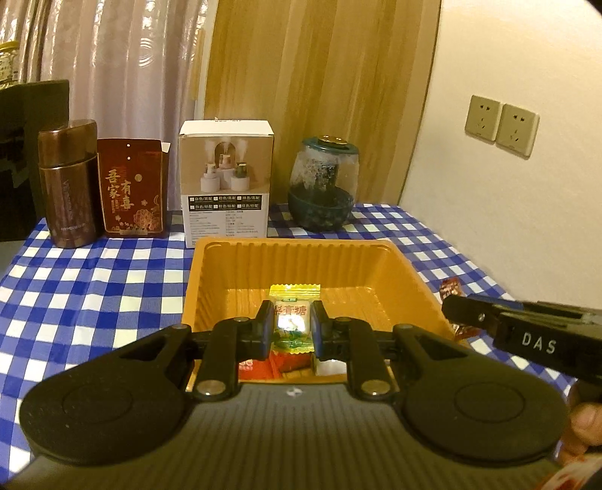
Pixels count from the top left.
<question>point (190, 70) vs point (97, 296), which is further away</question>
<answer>It would be point (190, 70).</answer>
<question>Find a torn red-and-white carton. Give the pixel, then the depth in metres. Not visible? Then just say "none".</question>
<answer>none</answer>
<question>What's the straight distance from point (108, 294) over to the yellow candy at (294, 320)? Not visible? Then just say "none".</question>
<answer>Just about 0.294 m.</answer>
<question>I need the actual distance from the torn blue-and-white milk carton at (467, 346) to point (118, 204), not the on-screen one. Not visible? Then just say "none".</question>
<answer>none</answer>
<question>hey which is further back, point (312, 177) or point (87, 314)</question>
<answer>point (312, 177)</answer>
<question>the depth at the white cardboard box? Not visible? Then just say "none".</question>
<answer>Its depth is about 0.399 m.</answer>
